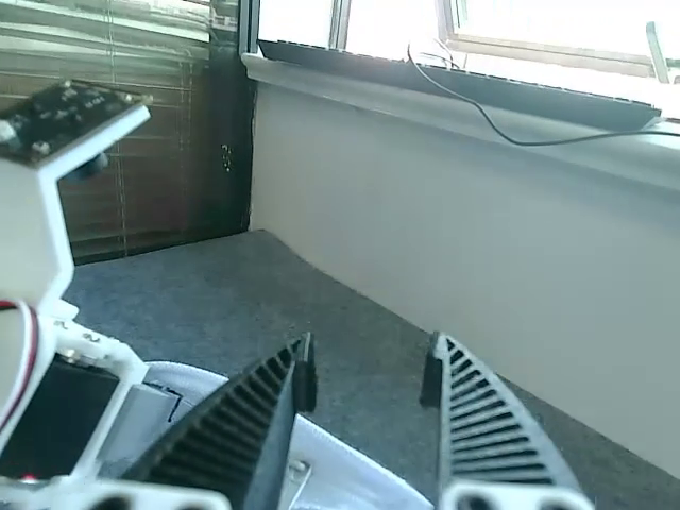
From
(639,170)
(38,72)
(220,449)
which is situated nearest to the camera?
(220,449)

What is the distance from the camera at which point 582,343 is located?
45.6cm

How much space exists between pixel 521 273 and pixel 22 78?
632 millimetres

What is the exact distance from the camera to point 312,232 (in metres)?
0.717

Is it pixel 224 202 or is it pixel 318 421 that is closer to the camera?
pixel 318 421

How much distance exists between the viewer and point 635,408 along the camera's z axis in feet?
1.413

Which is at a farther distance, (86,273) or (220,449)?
(86,273)

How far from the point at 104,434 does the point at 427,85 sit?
0.441 meters

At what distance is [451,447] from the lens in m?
0.085

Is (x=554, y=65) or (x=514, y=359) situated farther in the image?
(x=554, y=65)

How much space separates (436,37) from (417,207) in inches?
22.11

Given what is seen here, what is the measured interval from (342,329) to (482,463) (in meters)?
0.487

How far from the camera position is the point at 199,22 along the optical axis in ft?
2.298

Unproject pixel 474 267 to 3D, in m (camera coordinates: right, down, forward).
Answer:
(0.133, 0.013, 0.524)

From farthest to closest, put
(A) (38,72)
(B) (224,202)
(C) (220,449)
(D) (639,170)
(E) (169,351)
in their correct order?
(B) (224,202), (A) (38,72), (E) (169,351), (D) (639,170), (C) (220,449)

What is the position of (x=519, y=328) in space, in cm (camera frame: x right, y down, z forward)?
(17.3, 7.6, 50.1)

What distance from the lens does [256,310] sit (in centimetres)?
58.1

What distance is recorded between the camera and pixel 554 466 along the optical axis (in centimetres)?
8.2

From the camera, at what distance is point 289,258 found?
2.375 feet

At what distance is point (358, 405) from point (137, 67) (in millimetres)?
547

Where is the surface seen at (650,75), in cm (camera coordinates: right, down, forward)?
(46.3, -27.9, 74.4)

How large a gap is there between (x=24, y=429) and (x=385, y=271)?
1.687ft

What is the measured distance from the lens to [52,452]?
0.445 ft
